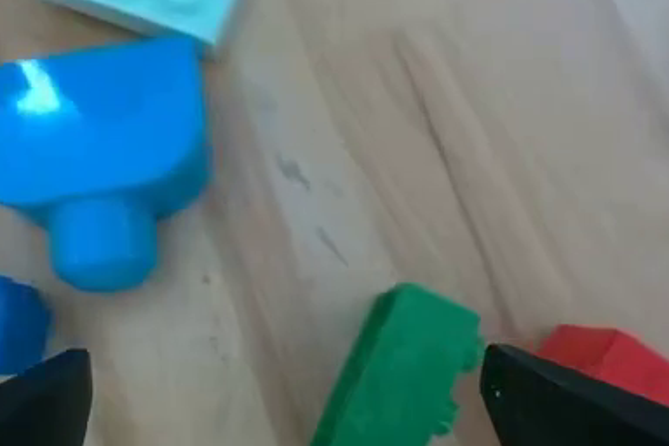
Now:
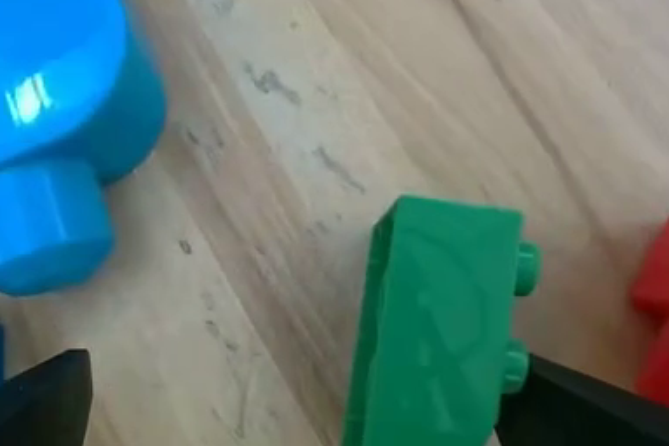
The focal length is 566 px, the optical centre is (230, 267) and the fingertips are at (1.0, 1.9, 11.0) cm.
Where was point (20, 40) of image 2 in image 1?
[127, 113]
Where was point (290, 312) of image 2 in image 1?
[274, 341]
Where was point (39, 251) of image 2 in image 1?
[106, 261]
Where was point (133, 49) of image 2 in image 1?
[204, 135]
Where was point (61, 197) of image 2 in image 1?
[131, 226]
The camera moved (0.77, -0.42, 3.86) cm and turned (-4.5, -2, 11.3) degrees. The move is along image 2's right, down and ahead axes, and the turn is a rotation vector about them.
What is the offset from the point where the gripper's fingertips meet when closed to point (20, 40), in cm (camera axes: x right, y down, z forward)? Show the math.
Same point in image 1: (127, 113)
Lens distortion: small
Corrected for the turn = (127, 113) rotated by (4.5, 2, -11.3) degrees = (112, 88)
Disparity in x = 112 − 20 = 92 px
Pixels from centre = 112 − 230 = -118 px
Depth = (focal length × move right − pixels from centre × move ahead) ÷ disparity = (566 × 0.77 − (-118) × 3.86) ÷ 92 = (435.82 − (-455.48)) ÷ 92 = 891.3 ÷ 92 = 9.7 cm
Right of the camera = (x − centre x) × depth ÷ focal length = (20 − 230) × 9.7 ÷ 566 = -3.6 cm
Down from the camera = (y − centre y) × depth ÷ focal length = (40 − 267) × 9.7 ÷ 566 = -3.9 cm
From the fingertips = (right, down, depth) − fingertips = (-3.6, -3.9, 9.7) − (1.0, 1.9, 11.0) = (-4.6, -5.8, -1.3) cm
Between the fingers? no
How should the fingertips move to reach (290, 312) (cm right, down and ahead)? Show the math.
Same point in image 1: (274, 341)
Lens distortion: small
Corrected for the turn = (274, 341) rotated by (4.5, 2, -11.3) degrees = (303, 285)
Disparity in y = 285 − 312 = -27 px
Pixels from centre = 285 − 267 = 18 px
Depth = (focal length × move down − pixels from centre × move ahead) ÷ disparity = (566 × (-0.42) − 18 × 3.86) ÷ (-27) = (-237.72 − 69.48) ÷ (-27) = -307.2 ÷ (-27) = 11.4 cm
Right of the camera = (x − centre x) × depth ÷ focal length = (290 − 230) × 11.4 ÷ 566 = 1.2 cm
Down from the camera = (y − centre y) × depth ÷ focal length = (312 − 267) × 11.4 ÷ 566 = 0.9 cm
From the fingertips = (right, down, depth) − fingertips = (1.2, 0.9, 11.4) − (1.0, 1.9, 11.0) = (0.2, -1.0, 0.4) cm
Between the fingers? maybe
